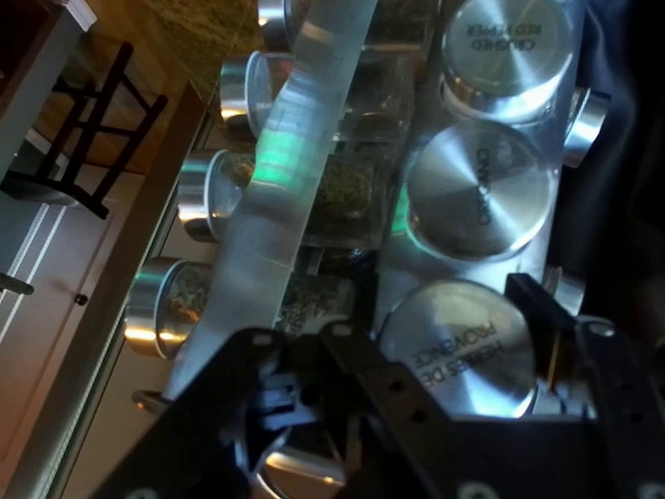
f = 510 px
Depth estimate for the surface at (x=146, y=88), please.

260.6 cm.

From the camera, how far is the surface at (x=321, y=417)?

12.1 cm.

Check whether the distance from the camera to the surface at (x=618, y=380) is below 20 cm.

Yep.

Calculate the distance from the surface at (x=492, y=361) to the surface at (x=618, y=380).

4.1 cm.

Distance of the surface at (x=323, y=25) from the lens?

21.6 cm.

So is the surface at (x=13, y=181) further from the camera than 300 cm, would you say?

Nope.

